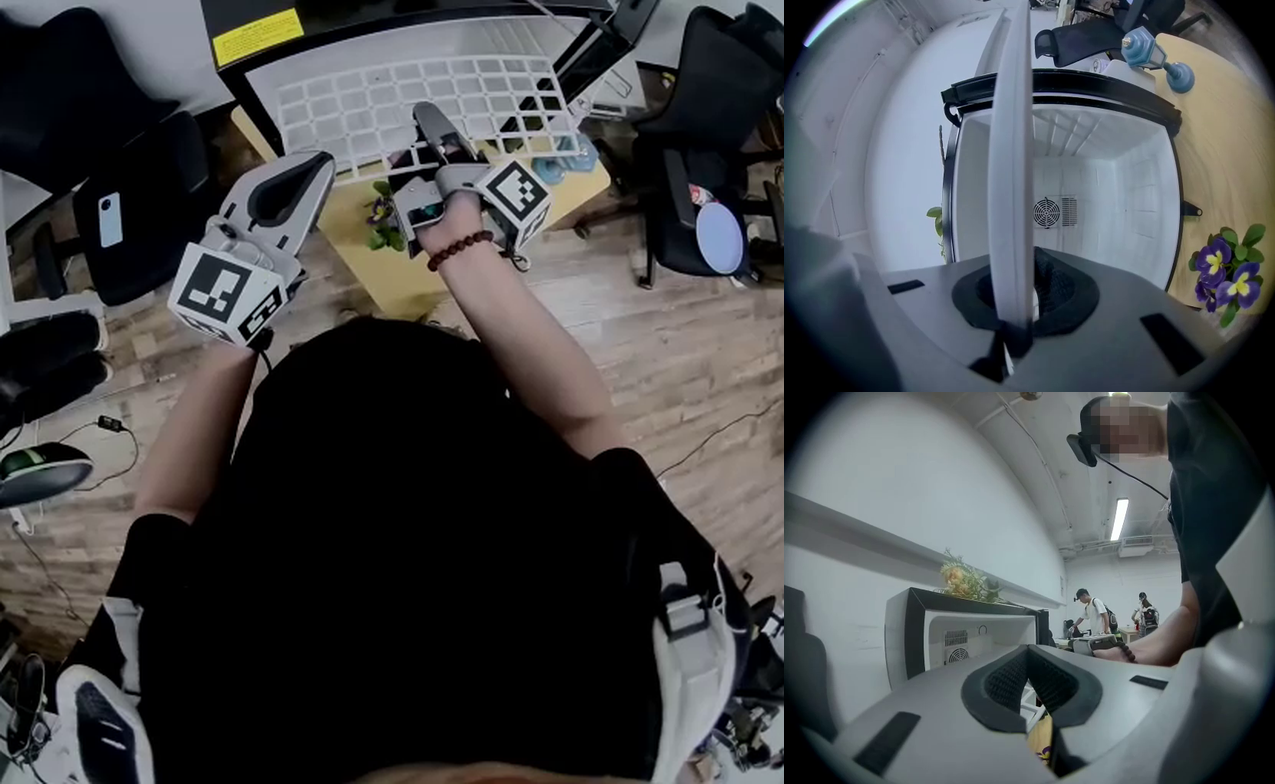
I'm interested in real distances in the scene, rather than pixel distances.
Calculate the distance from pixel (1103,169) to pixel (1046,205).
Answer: About 22.7 cm
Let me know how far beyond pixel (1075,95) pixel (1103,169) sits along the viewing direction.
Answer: About 20.6 cm
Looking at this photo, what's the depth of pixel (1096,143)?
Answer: About 25.1 cm
